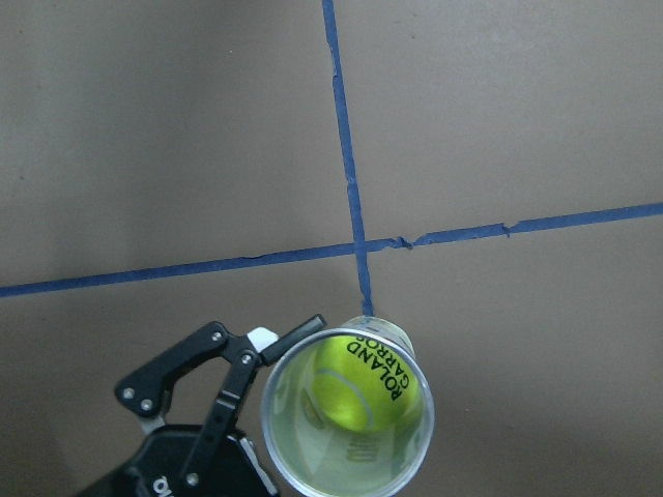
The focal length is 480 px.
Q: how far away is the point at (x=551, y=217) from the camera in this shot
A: Its depth is about 40.8 cm.
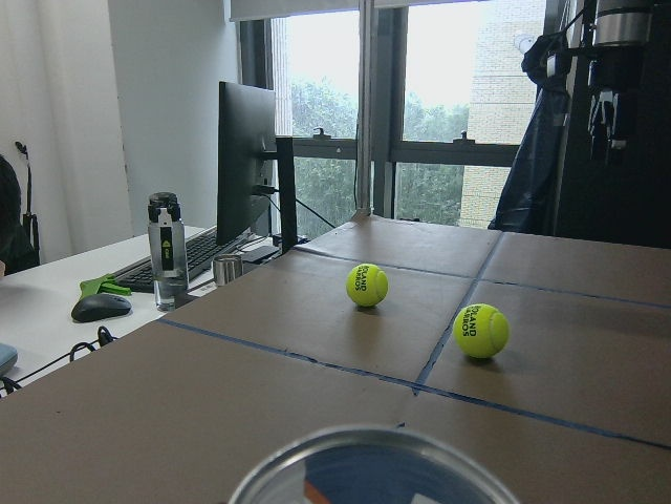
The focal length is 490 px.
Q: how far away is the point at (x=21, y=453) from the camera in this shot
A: Its depth is about 44.6 cm.
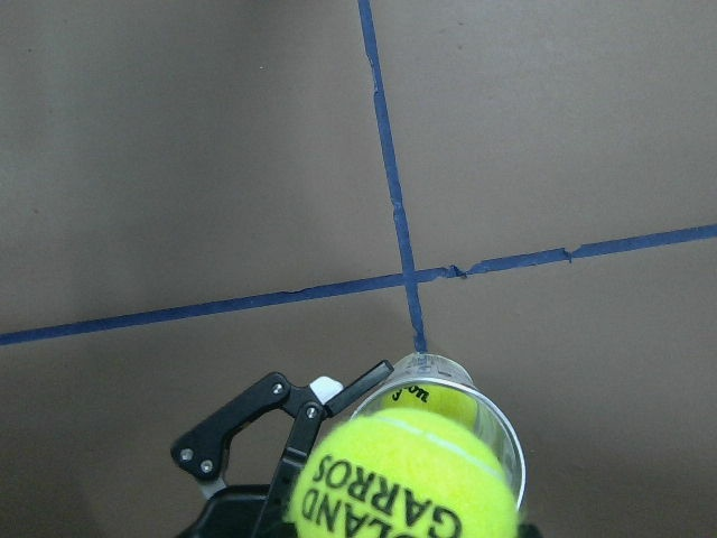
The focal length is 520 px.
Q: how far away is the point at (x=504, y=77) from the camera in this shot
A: Its depth is about 43.1 cm.
